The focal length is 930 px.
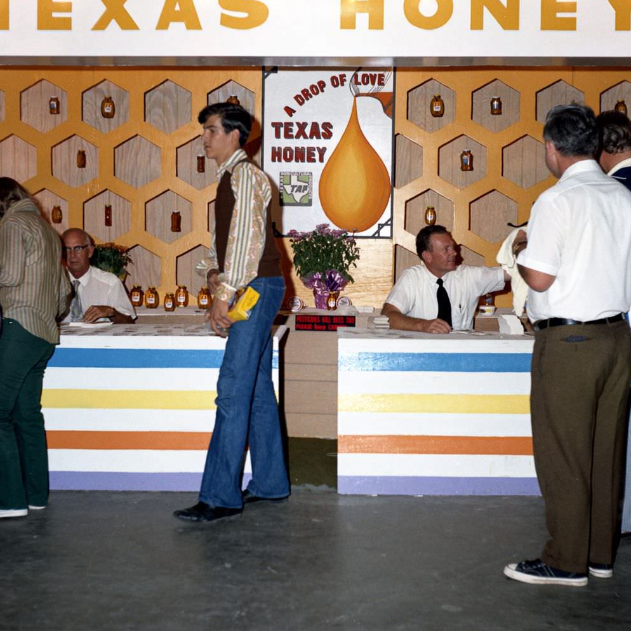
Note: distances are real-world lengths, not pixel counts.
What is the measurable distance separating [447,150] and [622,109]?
1.21 meters

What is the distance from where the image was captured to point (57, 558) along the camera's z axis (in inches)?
118

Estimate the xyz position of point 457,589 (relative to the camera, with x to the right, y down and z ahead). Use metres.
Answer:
(0.42, 0.81, 2.77)

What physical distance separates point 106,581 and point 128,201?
419 cm

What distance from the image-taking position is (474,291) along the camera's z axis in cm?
453

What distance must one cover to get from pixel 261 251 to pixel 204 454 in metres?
0.95

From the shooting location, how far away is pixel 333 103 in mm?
6442

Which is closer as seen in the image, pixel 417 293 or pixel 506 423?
pixel 506 423

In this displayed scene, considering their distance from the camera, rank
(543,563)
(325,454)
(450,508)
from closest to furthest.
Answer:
(543,563), (450,508), (325,454)

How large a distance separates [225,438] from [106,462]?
665mm

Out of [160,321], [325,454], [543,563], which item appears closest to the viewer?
[543,563]

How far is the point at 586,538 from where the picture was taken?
9.10 ft

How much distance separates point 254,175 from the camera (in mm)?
3332

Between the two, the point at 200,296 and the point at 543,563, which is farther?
the point at 200,296

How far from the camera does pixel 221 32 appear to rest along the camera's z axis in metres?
3.74

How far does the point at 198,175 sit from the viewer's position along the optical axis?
21.6ft

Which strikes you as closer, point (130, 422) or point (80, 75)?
point (130, 422)

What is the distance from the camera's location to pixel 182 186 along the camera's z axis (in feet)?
21.3

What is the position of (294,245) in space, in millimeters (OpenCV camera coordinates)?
(-137, -449, 6025)

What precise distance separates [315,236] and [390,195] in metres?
0.80

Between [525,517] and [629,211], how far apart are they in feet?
4.29

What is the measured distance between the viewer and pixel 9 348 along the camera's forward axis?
3.38m

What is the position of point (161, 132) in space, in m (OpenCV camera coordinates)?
(-1.08, -1.28, 6.51)
